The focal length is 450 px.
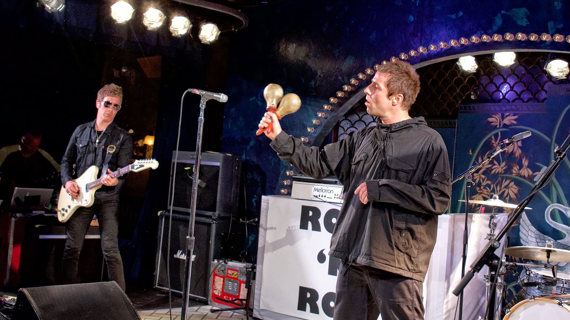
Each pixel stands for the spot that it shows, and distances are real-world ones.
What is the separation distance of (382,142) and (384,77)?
1.01 ft

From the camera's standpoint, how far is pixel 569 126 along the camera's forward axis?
14.6 feet

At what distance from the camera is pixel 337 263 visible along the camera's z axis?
363 centimetres

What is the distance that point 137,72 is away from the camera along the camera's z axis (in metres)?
4.86

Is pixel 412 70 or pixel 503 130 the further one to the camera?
pixel 503 130

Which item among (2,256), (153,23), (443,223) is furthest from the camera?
(153,23)

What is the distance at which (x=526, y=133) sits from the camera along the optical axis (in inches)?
114

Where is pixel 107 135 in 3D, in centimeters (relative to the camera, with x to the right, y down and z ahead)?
(-172, -24, 434)

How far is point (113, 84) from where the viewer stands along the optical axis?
15.4ft

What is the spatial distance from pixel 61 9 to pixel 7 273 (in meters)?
2.50

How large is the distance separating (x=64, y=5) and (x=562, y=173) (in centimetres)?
513

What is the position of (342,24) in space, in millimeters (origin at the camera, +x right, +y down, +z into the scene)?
(586, -1387, 4594)

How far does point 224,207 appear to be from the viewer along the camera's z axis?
184 inches

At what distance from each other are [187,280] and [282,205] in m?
1.52

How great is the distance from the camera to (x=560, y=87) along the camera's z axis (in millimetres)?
4653

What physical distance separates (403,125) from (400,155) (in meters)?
0.16

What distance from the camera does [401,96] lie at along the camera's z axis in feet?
6.95

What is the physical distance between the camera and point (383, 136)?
212 cm

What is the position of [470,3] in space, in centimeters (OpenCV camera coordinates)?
(163, -138, 393)

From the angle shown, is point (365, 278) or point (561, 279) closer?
point (365, 278)

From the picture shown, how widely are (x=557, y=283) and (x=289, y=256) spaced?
6.87 feet

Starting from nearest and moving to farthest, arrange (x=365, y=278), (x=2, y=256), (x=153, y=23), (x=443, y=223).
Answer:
(x=365, y=278), (x=443, y=223), (x=2, y=256), (x=153, y=23)

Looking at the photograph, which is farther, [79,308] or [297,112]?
[297,112]
